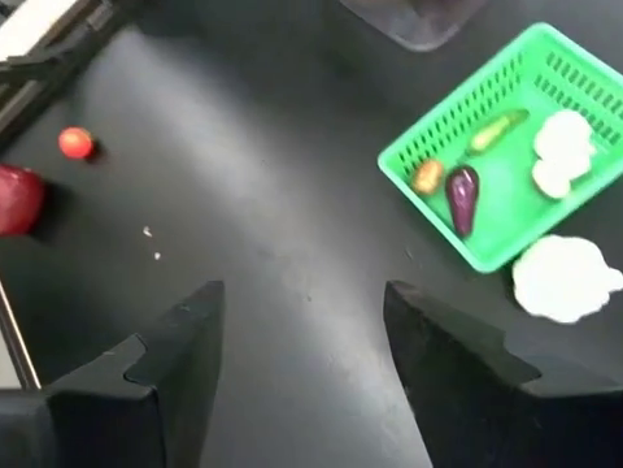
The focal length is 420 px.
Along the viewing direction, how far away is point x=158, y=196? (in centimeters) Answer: 44.7 cm
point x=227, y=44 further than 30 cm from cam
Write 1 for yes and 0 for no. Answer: 1
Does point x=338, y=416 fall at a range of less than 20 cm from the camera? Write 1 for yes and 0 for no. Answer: 0
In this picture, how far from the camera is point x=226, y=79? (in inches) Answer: 17.9 in
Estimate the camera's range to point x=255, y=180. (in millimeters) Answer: 418 mm
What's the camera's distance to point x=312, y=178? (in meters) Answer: 0.401 m
